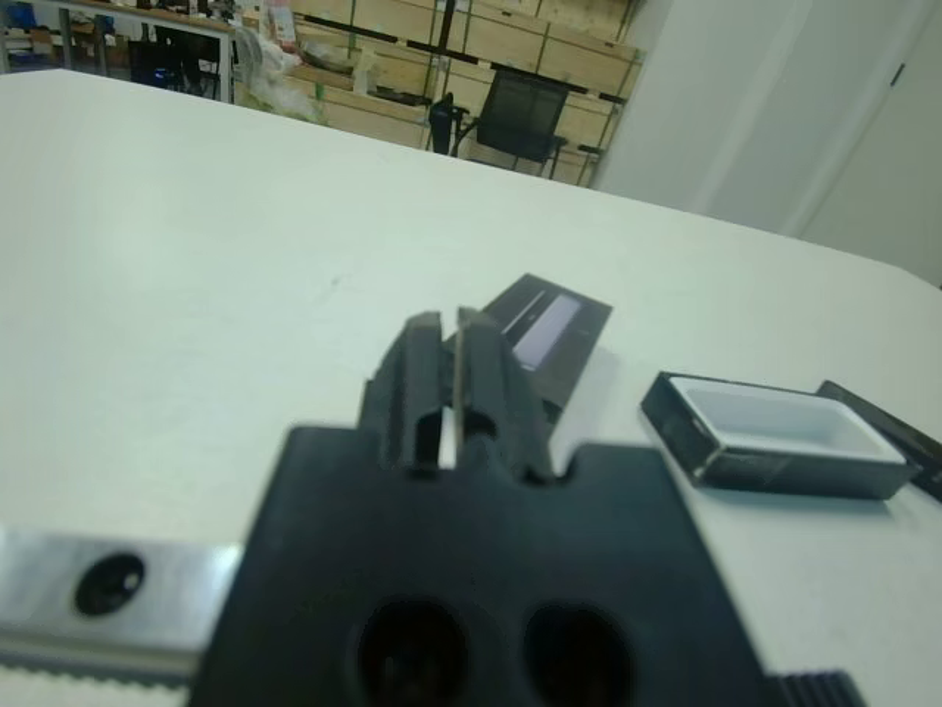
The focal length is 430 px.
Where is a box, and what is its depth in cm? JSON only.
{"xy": [744, 455], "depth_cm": 16.8}
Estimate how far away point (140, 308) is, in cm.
19.7
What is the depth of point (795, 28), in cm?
180.4
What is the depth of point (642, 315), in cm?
30.6
